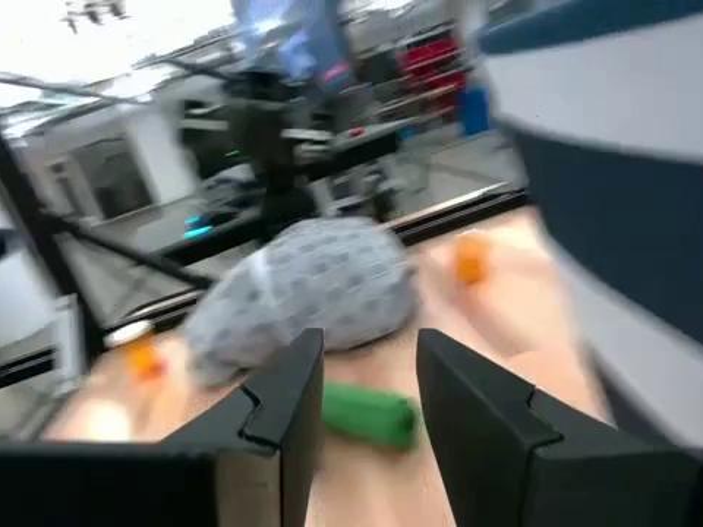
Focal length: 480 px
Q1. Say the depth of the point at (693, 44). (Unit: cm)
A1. The point at (693, 44) sits about 10.3 centimeters away.

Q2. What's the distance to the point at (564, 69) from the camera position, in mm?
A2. Roughly 153 millimeters.

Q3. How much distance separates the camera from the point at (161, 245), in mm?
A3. 1108 millimeters.

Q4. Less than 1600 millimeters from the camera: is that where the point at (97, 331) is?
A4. Yep

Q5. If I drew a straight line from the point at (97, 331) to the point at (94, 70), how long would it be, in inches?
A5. approx 175.9 inches

